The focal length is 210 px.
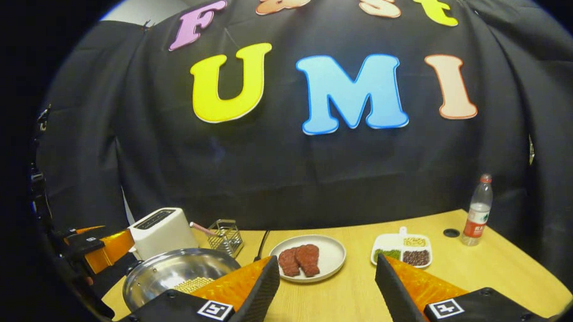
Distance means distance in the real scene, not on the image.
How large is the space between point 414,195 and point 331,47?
67.0 cm

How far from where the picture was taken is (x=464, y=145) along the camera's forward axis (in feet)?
1.700

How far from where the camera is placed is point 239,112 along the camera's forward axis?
0.645 metres

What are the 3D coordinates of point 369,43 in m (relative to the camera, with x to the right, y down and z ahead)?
(0.265, -0.493, 0.563)

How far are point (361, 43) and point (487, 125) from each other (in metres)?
0.610

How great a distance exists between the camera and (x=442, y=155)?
54.8cm

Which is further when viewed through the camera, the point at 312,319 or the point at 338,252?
the point at 338,252

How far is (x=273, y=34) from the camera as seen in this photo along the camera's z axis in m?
0.622

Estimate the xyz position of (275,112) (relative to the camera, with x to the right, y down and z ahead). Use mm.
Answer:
(-40, -181, 649)

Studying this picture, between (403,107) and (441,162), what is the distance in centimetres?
26.5

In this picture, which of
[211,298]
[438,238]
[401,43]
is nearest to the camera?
[211,298]

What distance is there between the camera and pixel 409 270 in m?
0.090

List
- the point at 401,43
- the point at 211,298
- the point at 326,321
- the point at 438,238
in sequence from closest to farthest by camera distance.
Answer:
the point at 211,298 < the point at 326,321 < the point at 438,238 < the point at 401,43

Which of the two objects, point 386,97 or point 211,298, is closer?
point 211,298

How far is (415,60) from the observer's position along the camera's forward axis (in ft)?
1.740

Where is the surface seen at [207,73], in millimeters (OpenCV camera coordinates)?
(-315, -372, 658)

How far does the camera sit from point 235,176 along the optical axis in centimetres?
71.0

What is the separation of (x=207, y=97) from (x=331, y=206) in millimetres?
629

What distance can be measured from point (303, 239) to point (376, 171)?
34.4cm

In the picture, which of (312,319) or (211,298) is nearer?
(211,298)

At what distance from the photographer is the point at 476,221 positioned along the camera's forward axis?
0.311 m

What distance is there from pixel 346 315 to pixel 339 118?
1.994 ft

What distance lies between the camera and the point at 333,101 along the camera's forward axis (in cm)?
60.7
